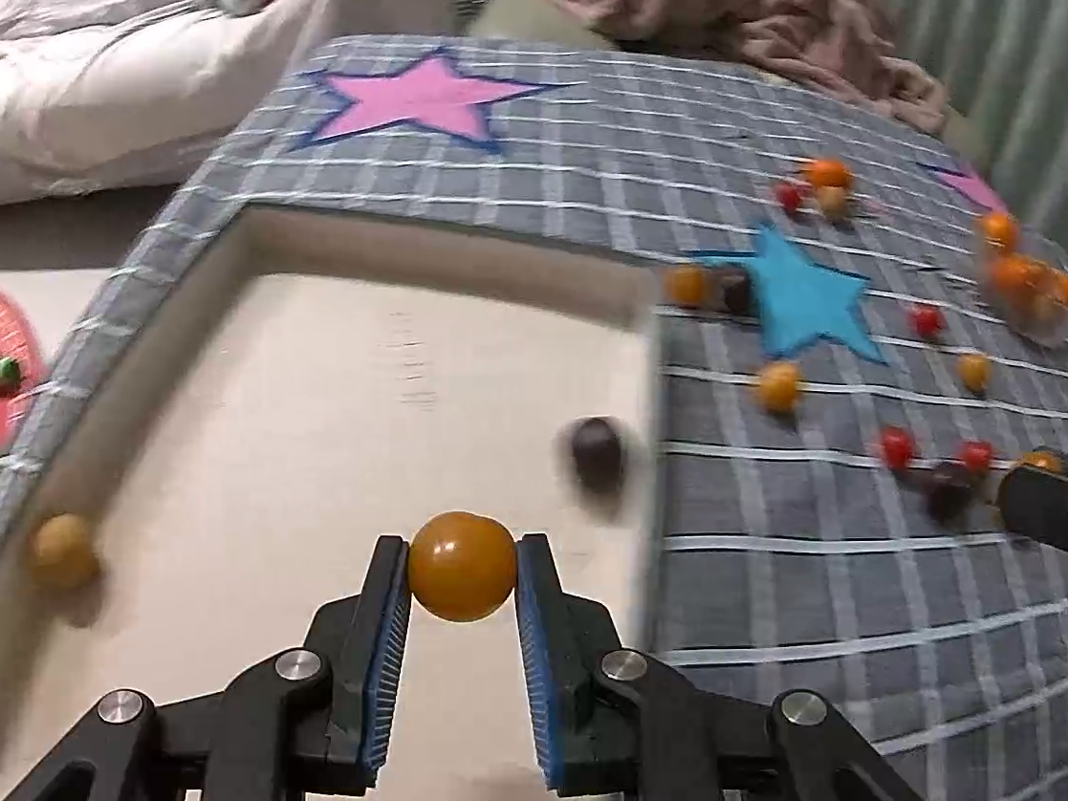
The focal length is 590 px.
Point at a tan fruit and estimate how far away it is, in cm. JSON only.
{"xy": [63, 551], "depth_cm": 16.9}
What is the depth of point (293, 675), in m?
0.07
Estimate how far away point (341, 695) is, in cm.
7.4
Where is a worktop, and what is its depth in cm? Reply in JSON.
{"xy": [791, 608], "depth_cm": 18.3}
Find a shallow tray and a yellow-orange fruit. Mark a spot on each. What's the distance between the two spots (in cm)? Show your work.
Shallow tray: at (265, 235), depth ≈ 28.5 cm
Yellow-orange fruit: at (462, 567), depth ≈ 10.9 cm
Gap across the image ≈ 15.6 cm
Depth gap = 28.5 − 10.9 = 17.6 cm
Straight-line distance = √(gap across the image² + depth gap²) = √(15.6² + 17.6²) = 23.5 cm
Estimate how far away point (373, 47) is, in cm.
51.9
